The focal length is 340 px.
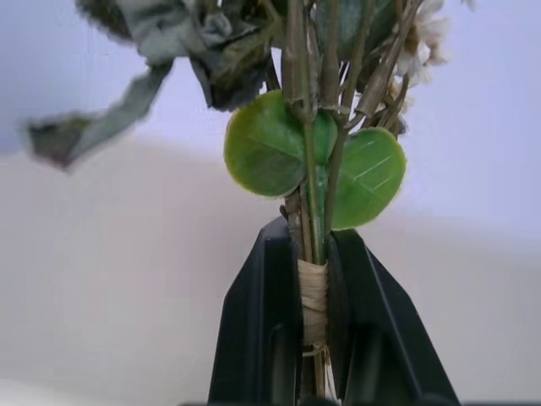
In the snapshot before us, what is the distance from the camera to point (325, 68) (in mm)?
81

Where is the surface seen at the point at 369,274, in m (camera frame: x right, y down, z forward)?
(0.022, 0.016, 0.074)

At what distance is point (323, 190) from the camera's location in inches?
3.32

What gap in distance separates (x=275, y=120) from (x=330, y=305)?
0.046m

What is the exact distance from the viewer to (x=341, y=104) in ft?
0.292

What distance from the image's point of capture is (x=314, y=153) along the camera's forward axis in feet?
0.270

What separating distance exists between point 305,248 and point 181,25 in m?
0.059

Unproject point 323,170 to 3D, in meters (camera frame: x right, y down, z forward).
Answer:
(0.013, -0.008, 0.084)

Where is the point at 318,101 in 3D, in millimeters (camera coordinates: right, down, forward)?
(12, -25, 81)

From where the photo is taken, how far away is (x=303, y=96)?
0.078 m

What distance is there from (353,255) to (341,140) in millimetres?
29

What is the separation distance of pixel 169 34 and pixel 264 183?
3.9 cm

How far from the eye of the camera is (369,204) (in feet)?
0.288

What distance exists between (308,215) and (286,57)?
0.038m

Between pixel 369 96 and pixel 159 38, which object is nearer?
pixel 159 38

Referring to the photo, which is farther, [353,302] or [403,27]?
[403,27]

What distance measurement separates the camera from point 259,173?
0.083 metres

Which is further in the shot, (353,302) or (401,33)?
(401,33)

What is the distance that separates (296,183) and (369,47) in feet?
0.141

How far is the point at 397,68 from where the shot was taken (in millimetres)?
100

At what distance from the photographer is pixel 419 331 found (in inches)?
2.55
